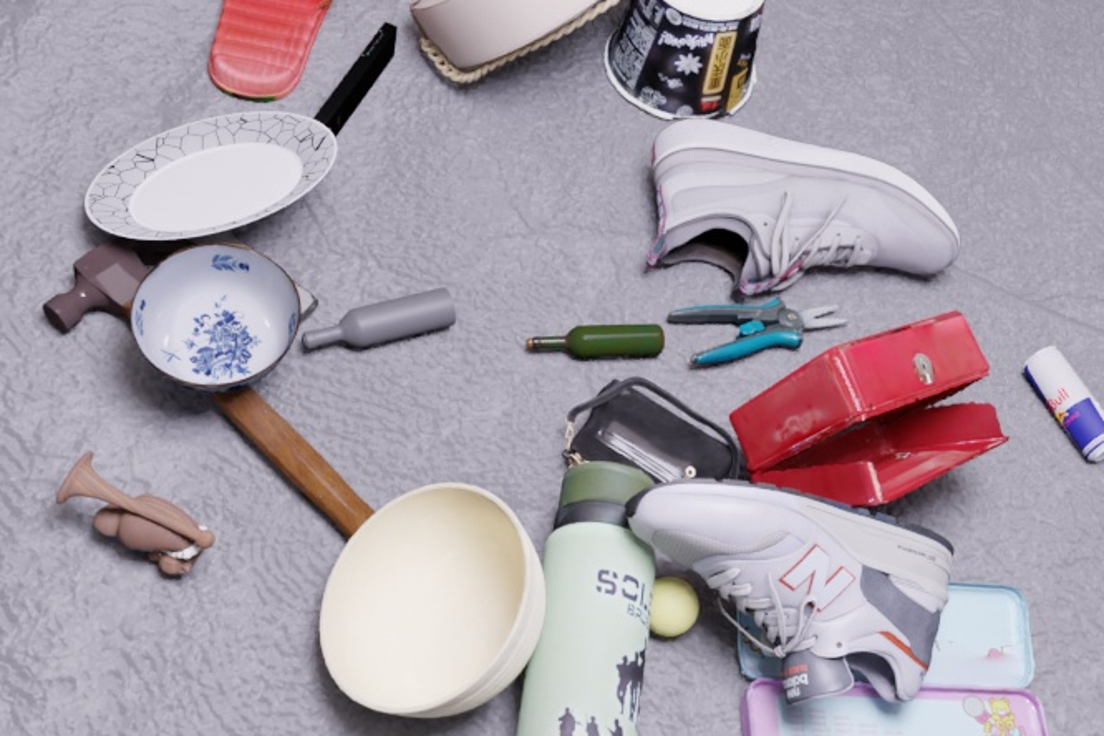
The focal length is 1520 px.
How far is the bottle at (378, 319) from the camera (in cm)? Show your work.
Opposite edges: (300, 343), (455, 305)
Actual span across the line of sight ≈ 11.7 cm
Span in pixels = sqrt((455 - 300)^2 + (343 - 305)^2) = 160 px
Distance from the camera = focal length * actual span / span in pixels = 1520 * 11.7 / 160 = 111.2 cm
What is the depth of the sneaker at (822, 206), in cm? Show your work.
Opposite edges: (652, 181), (957, 256)
Actual span across the line of sight ≈ 25.2 cm
Span in pixels = sqrt((957 - 652)^2 + (256 - 181)^2) = 314 px
Distance from the camera = focal length * actual span / span in pixels = 1520 * 25.2 / 314 = 122.0 cm
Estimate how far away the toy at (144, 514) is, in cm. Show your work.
Opposite edges: (66, 475), (197, 556)
Actual span across the line of sight ≈ 10.0 cm
Span in pixels = sqrt((197 - 66)^2 + (556 - 475)^2) = 154 px
Distance from the camera = focal length * actual span / span in pixels = 1520 * 10.0 / 154 = 98.7 cm
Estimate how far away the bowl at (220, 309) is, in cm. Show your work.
Opposite edges: (132, 303), (310, 303)
Actual span across the line of sight ≈ 12.3 cm
Span in pixels = 310 - 132 = 178 px
Distance from the camera = focal length * actual span / span in pixels = 1520 * 12.3 / 178 = 105.0 cm
